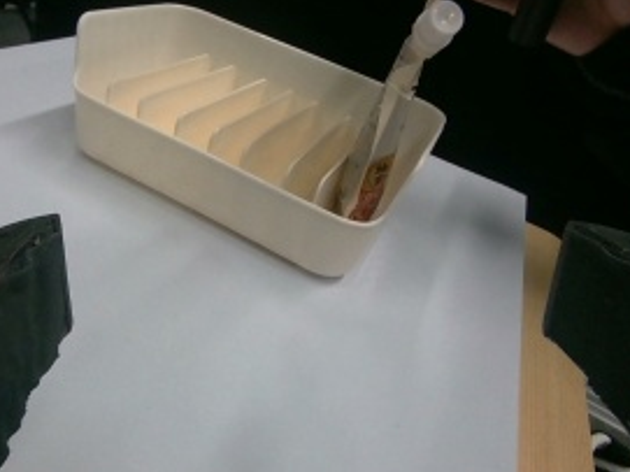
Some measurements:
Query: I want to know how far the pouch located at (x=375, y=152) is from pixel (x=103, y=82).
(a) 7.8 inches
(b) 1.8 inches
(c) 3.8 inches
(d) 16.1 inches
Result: a
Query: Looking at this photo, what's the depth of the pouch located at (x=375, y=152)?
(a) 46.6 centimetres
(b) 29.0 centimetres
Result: b
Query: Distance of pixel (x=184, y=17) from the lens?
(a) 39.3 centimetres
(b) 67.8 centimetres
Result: a
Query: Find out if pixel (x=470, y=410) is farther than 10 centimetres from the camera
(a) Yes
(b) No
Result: a
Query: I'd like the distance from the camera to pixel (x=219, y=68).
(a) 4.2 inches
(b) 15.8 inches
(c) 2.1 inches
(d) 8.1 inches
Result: b
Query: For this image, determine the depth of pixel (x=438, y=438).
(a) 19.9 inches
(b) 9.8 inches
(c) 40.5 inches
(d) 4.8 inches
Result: b
